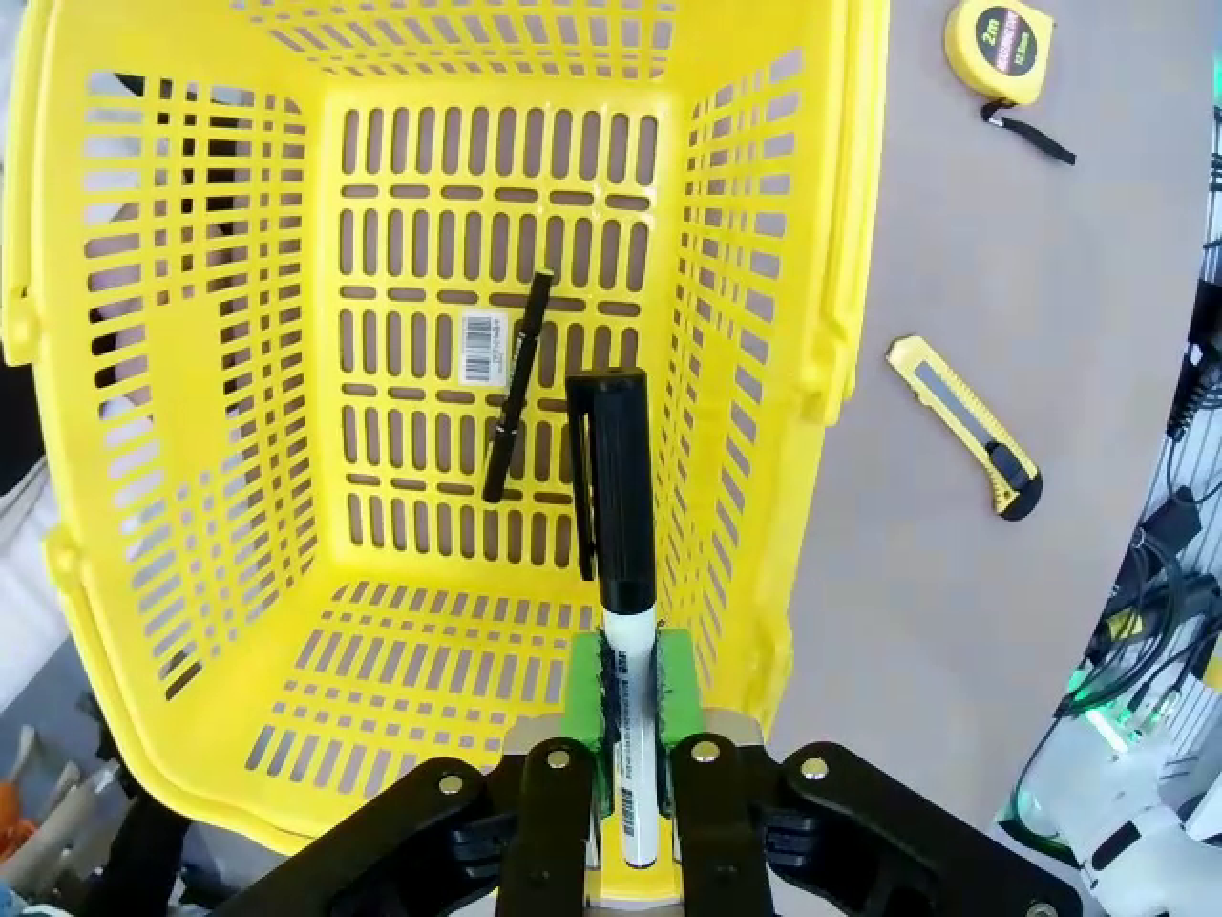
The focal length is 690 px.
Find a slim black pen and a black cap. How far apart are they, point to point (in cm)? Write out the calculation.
Slim black pen: pixel (516, 388), depth ≈ 34.7 cm
Black cap: pixel (625, 572), depth ≈ 13.4 cm
Difference in the image plane ≈ 7.7 cm
Depth difference = 34.7 - 13.4 = 21.3 cm
Total distance = √(difference in the image plane² + depth difference²) = √(7.7² + 21.3²) = 22.6 cm
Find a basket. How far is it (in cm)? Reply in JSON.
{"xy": [193, 381], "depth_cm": 25.5}
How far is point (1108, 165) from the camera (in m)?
0.301
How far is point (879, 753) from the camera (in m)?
0.455
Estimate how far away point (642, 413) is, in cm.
12.6
